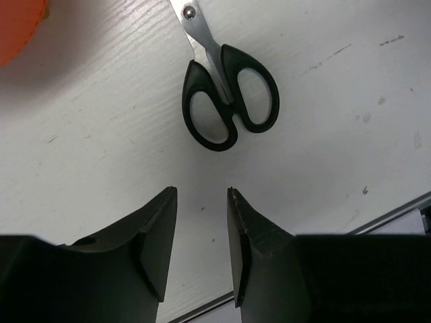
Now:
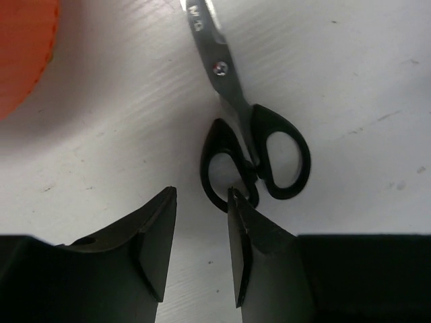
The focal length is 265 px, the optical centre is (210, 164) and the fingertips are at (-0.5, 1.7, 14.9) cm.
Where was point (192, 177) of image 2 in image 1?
[177, 119]
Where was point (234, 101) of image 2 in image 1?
[205, 44]
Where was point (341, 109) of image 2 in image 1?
[300, 46]
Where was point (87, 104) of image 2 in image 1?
[81, 56]
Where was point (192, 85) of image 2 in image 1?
[168, 32]
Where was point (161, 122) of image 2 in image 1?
[145, 68]
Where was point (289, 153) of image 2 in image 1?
[258, 89]
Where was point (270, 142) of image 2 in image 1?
[241, 79]
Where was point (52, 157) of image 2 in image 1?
[54, 109]
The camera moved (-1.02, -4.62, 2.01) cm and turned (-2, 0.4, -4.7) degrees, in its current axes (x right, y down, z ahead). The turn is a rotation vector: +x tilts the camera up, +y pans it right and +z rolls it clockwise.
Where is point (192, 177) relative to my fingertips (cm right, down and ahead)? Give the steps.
In image 1: (177, 119)
Lens distortion: small
With the camera's turn undone = (177, 119) rotated by (2, -0.4, 4.7) degrees = (179, 107)
Parallax in y = 107 − 177 = -70 px
Pixels from centre = 107 − 164 = -57 px
Depth = (focal length × move down − pixels from centre × move ahead) / parallax = (265 × (-4.62) − (-57) × 2.01) / (-70) = (-1224.3 − (-114.57)) / (-70) = -1109.73 / (-70) = 15.9 cm
Right of the camera = (x − centre x) × depth / focal length = (192 − 210) × 15.9 / 265 = -1.1 cm
Down from the camera = (y − centre y) × depth / focal length = (177 − 164) × 15.9 / 265 = 0.8 cm
From the fingertips = (right, down, depth) − fingertips = (-1.1, 0.8, 15.9) − (-0.5, 1.7, 14.9) = (-0.6, -0.9, 1.0) cm
Between the fingers? maybe
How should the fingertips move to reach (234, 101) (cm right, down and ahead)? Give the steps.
In image 1: (205, 44)
Lens distortion: small
With the camera's turn undone = (205, 44) rotated by (2, -0.4, 4.7) degrees = (213, 33)
Parallax in y = 33 − 101 = -68 px
Pixels from centre = 33 − 164 = -131 px
Depth = (focal length × move down − pixels from centre × move ahead) / parallax = (265 × (-4.62) − (-131) × 2.01) / (-68) = (-1224.3 − (-263.31)) / (-68) = -960.99 / (-68) = 14.1 cm
Right of the camera = (x − centre x) × depth / focal length = (234 − 210) × 14.1 / 265 = 1.3 cm
Down from the camera = (y − centre y) × depth / focal length = (101 − 164) × 14.1 / 265 = -3.4 cm
From the fingertips = (right, down, depth) − fingertips = (1.3, -3.4, 14.1) − (-0.5, 1.7, 14.9) = (1.8, -5.1, -0.8) cm
Between the fingers? no
